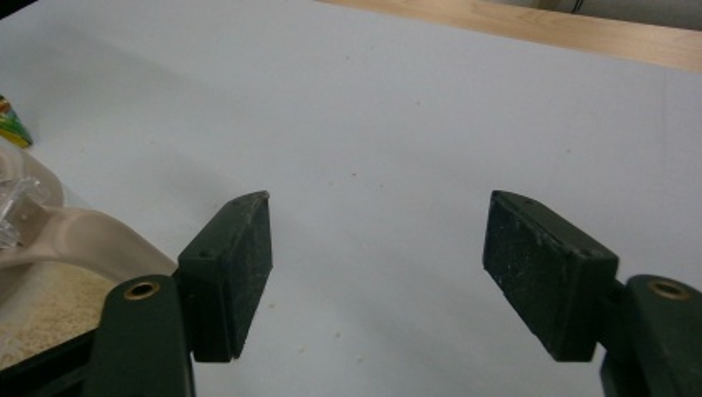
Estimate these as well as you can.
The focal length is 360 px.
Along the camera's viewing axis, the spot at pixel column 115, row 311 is 6 centimeters out.
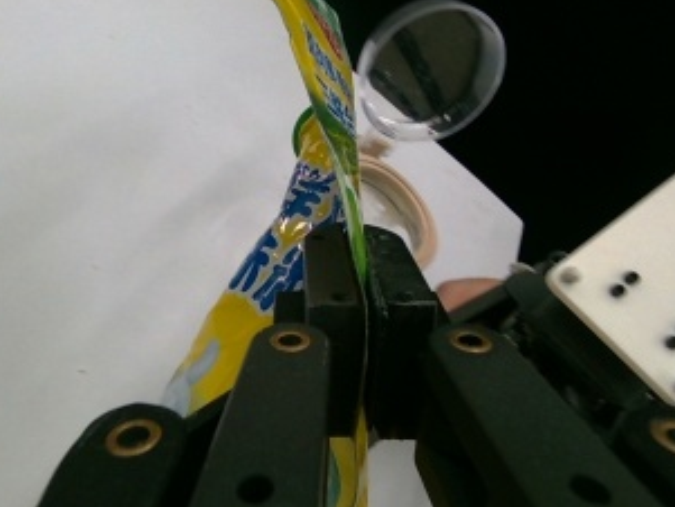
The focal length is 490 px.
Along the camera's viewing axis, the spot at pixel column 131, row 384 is 24 centimeters out.
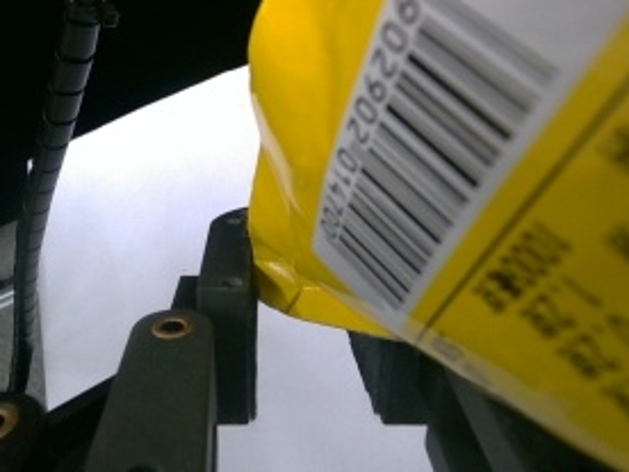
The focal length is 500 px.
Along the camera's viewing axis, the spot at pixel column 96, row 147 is 37 centimeters out.
